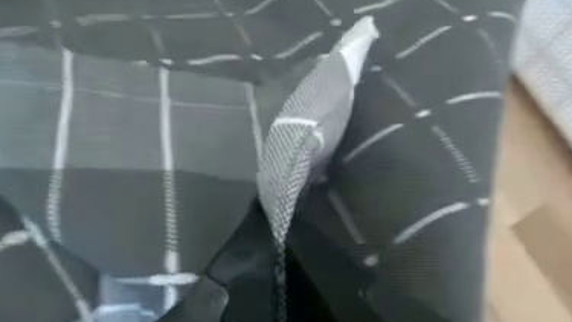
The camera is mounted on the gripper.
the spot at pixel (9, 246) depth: 15 cm.
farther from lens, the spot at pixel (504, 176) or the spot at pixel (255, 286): The spot at pixel (504, 176).
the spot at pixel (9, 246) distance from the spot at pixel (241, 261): 11 cm.
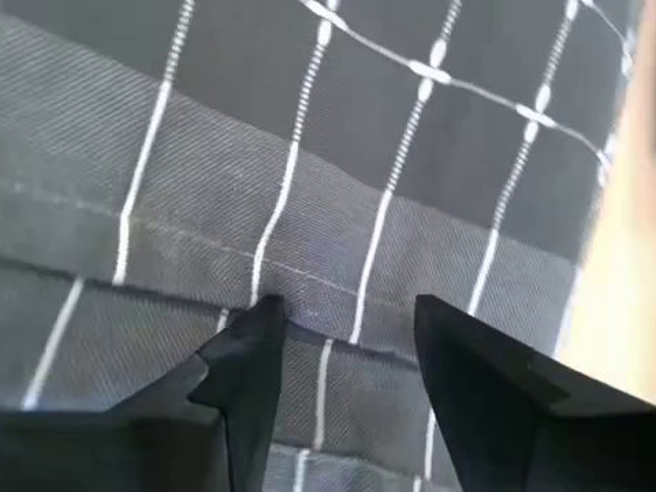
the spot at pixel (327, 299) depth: 11 cm.
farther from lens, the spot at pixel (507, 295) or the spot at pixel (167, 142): The spot at pixel (507, 295).
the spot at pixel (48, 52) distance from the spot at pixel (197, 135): 3 cm.
